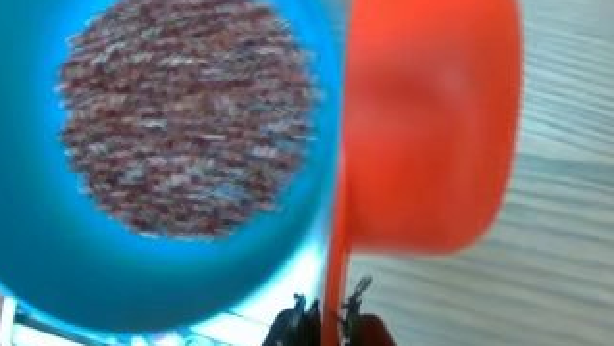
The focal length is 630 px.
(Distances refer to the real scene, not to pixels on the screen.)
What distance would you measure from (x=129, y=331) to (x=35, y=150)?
101 millimetres

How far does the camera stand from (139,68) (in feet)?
0.937

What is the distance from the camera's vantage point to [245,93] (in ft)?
0.904

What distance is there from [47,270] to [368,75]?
0.671 feet

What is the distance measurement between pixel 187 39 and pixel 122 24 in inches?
1.27

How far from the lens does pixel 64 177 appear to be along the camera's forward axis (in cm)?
28.9

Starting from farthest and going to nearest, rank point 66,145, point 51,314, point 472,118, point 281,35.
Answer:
point 66,145
point 281,35
point 51,314
point 472,118

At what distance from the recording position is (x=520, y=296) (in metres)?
0.305

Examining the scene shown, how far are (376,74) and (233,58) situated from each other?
0.629ft

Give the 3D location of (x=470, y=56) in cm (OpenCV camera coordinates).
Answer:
(2.5, -1.8, 9.3)

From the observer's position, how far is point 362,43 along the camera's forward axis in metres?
0.091

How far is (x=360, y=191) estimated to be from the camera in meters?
0.096

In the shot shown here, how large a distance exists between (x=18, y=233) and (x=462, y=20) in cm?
22.3

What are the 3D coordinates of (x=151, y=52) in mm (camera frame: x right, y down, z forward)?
(-70, -55, 284)

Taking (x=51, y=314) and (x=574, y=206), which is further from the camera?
(x=574, y=206)

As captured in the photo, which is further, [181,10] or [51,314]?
[181,10]

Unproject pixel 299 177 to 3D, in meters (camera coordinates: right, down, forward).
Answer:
(-0.003, 0.002, 0.273)

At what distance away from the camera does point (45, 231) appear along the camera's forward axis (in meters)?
0.271

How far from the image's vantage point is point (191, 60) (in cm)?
27.9

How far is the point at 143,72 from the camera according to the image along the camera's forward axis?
28.5 centimetres

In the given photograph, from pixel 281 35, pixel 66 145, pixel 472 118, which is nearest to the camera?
pixel 472 118

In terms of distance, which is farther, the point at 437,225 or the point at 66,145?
the point at 66,145

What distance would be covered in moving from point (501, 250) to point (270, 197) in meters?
0.118
